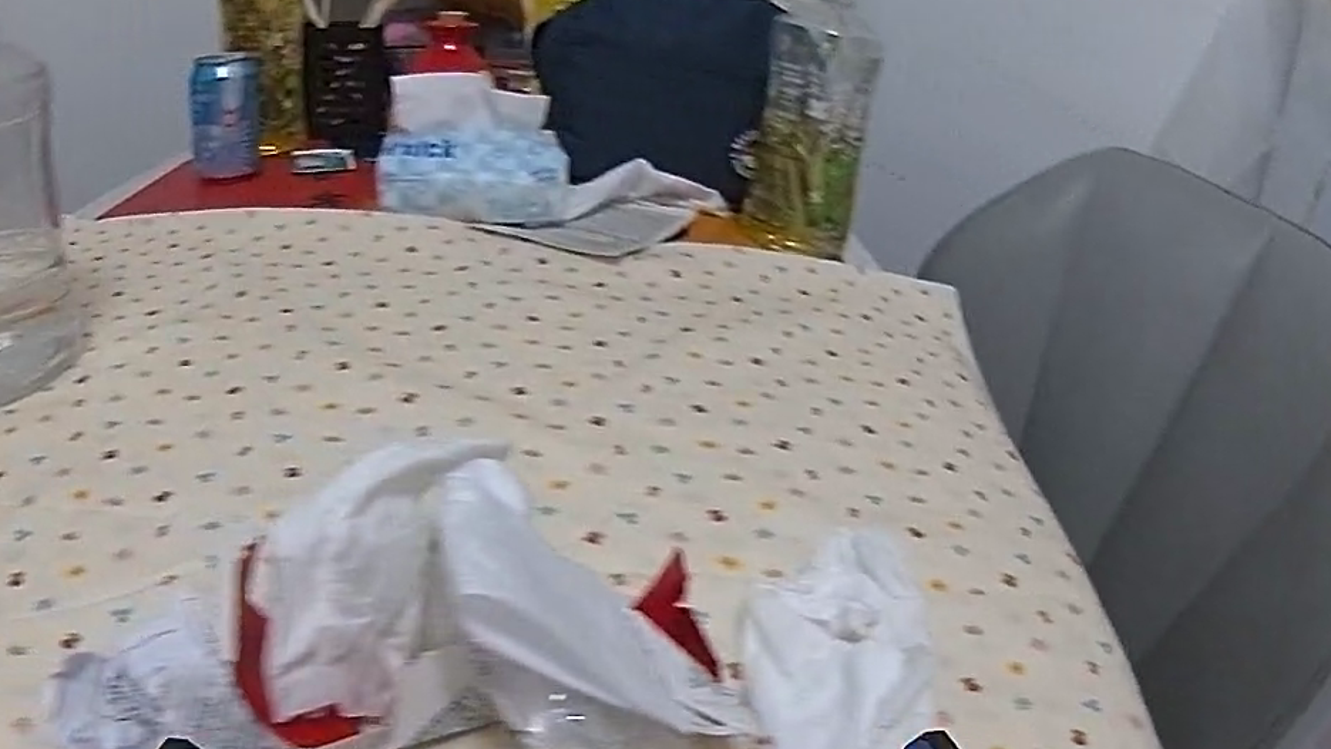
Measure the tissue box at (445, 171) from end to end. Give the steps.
Actual span ≈ 13.7 cm
Endpoints: (379, 165), (568, 183)
Span in pixels = √((568 − 379)² + (183 − 165)²) = 190 px
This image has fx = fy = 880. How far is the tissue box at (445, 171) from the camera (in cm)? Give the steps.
Distance from the camera = focal length × actual span / span in pixels = 880 × 13.7 / 190 = 63.5 cm
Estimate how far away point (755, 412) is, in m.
0.431
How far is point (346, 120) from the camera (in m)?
0.843
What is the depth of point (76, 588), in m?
0.289
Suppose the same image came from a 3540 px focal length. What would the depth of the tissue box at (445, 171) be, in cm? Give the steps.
Distance from the camera = focal length × actual span / span in pixels = 3540 × 13.7 / 190 = 255.3 cm
